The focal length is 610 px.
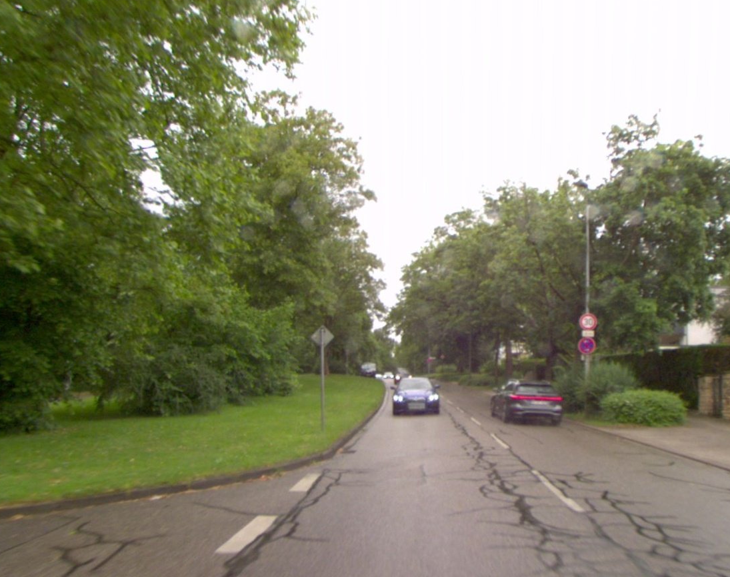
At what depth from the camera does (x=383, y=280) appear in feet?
186

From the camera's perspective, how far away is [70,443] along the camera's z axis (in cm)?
1427

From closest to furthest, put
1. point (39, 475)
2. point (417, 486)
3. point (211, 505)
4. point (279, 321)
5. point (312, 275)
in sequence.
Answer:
point (211, 505), point (417, 486), point (39, 475), point (279, 321), point (312, 275)

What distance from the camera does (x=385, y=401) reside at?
31722 mm

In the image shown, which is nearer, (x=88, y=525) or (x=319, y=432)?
(x=88, y=525)

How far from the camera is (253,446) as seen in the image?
41.7 ft

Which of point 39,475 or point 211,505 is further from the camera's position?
point 39,475

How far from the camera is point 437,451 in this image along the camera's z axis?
12.7 m

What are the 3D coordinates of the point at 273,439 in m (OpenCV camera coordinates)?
(-2.08, 3.56, 14.22)

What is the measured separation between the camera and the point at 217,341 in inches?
1063

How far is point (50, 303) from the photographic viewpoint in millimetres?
14636

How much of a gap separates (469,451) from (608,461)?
9.23 feet

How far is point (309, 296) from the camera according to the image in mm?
36214

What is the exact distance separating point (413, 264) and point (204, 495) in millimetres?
55968

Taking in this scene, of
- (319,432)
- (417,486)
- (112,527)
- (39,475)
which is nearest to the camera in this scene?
(112,527)

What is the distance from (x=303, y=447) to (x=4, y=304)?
27.2 feet

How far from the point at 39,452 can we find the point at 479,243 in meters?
26.2

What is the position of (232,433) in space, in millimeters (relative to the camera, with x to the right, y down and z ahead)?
(-3218, 3652, 15193)

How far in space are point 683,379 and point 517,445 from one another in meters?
12.6

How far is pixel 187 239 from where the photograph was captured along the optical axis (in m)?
14.5

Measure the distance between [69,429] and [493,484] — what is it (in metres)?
14.6

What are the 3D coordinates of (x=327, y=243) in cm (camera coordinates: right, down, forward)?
(-219, -274, 4141)

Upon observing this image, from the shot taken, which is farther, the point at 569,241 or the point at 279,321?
the point at 279,321
